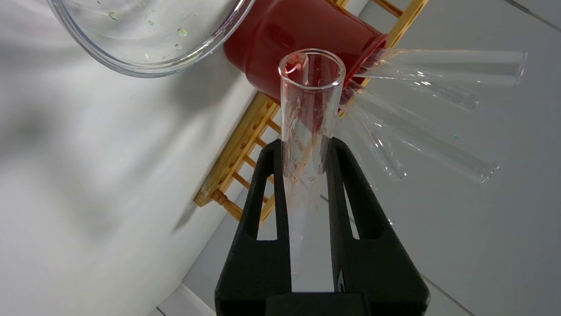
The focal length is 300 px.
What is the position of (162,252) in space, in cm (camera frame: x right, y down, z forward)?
(-16.8, 13.4, 41.8)

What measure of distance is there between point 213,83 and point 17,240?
6.14 inches

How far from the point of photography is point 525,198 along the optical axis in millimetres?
448

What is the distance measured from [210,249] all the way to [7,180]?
567 mm

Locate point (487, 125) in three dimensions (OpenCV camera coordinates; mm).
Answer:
(313, -49, 447)

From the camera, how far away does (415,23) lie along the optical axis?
1.489 ft

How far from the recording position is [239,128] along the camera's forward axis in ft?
1.118

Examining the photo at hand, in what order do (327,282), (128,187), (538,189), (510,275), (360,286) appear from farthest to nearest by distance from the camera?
(327,282)
(510,275)
(538,189)
(128,187)
(360,286)

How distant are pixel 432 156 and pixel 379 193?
0.342ft

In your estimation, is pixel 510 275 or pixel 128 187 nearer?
pixel 128 187

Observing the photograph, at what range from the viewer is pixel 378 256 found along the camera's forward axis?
0.284ft

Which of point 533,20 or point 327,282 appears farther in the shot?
point 327,282

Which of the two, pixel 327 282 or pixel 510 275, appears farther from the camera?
pixel 327 282

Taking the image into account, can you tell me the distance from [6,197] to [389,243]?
0.168m

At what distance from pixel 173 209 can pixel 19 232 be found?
183mm

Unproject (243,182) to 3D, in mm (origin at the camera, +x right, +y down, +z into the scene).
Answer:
(-52, 34, 409)

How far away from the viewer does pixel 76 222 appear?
0.643 feet

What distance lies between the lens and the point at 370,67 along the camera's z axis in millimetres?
209

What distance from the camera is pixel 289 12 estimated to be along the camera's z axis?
0.178 meters

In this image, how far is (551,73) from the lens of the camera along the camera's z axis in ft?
1.348

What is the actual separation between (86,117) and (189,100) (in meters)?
0.081

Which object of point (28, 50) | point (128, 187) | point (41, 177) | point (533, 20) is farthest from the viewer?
point (533, 20)

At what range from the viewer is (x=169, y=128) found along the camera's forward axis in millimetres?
220
